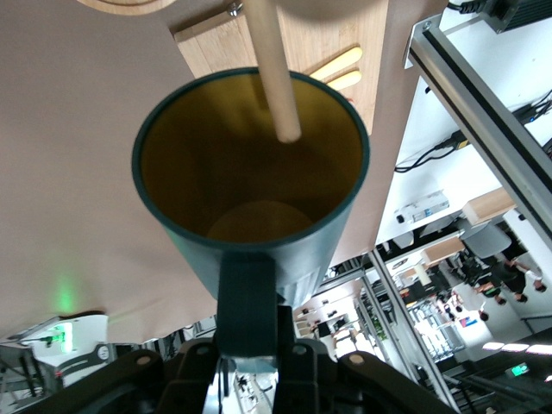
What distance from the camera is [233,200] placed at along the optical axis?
200mm

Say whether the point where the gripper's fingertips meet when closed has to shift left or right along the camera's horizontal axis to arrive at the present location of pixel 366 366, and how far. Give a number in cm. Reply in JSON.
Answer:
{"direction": "right", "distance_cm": 3.9}

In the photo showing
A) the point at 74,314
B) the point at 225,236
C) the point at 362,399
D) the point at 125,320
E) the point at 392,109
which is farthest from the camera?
the point at 125,320

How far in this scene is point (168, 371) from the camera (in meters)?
0.11

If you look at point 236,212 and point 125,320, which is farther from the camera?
point 125,320

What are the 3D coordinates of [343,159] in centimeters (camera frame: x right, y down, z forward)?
(2.8, -2.2, 14.7)

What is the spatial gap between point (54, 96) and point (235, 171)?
0.29m

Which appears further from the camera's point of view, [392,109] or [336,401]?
[392,109]

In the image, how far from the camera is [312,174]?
6.91 inches

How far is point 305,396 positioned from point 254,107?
11.8cm

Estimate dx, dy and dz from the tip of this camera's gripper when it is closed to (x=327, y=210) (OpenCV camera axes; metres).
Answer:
(0.037, -0.063, 0.019)

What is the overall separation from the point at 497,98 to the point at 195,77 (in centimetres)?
36.0

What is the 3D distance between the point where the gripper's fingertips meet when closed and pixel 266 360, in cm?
4.6

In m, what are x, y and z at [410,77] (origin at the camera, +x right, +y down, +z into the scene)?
(0.215, -0.217, 0.541)

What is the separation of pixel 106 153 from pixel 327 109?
404mm

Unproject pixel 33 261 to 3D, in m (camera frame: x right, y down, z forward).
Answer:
(-0.459, 0.095, 0.619)

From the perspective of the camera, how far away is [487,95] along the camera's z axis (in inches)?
15.91

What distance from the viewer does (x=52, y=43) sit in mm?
306

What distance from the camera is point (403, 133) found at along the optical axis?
0.70 m

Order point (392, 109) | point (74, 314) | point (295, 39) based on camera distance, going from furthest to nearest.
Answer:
point (74, 314), point (392, 109), point (295, 39)

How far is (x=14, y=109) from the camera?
1.140 feet

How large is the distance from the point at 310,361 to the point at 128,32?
346mm

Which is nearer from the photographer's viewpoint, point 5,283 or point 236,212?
point 236,212

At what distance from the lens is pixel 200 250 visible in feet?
0.35

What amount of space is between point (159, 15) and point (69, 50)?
0.09m

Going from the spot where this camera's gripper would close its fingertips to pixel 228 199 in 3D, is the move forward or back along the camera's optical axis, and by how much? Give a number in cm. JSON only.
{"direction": "forward", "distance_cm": 3.3}

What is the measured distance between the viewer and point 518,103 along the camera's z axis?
79.7cm
